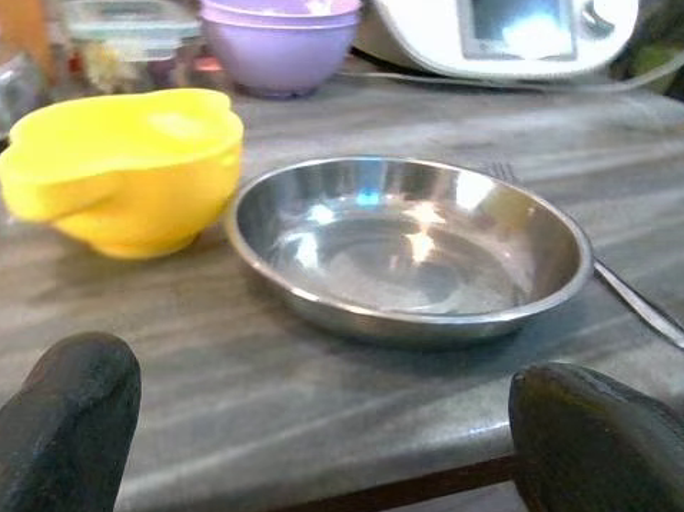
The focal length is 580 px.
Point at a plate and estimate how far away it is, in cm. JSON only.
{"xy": [407, 250], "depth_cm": 30.1}
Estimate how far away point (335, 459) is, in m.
0.197
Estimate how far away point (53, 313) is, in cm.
25.0
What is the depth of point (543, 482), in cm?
9.1
